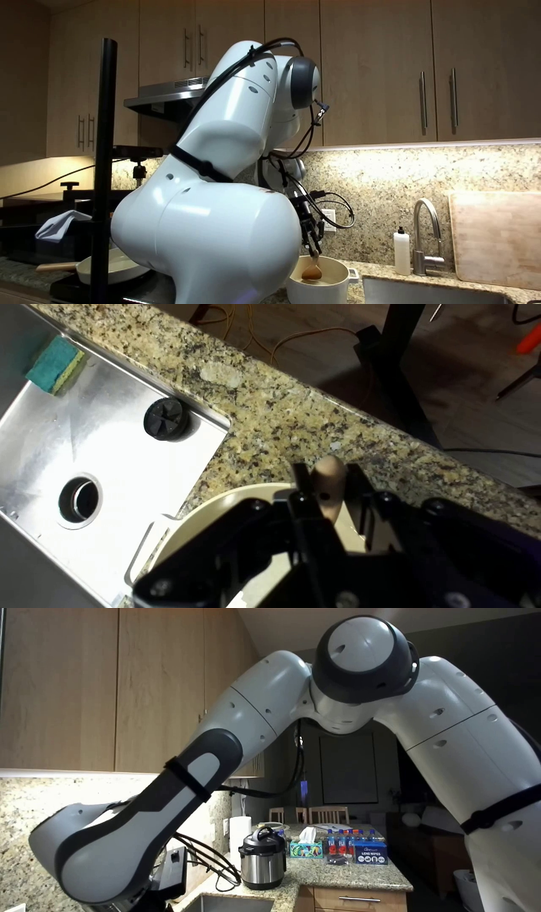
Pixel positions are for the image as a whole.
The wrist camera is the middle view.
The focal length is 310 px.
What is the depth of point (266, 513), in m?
0.118
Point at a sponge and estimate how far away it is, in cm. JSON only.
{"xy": [55, 364], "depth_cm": 64.9}
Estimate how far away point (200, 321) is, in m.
1.447
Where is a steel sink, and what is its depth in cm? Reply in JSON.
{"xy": [119, 473], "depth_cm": 61.4}
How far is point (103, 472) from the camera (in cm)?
62.0
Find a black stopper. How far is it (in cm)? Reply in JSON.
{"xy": [164, 418], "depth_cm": 58.1}
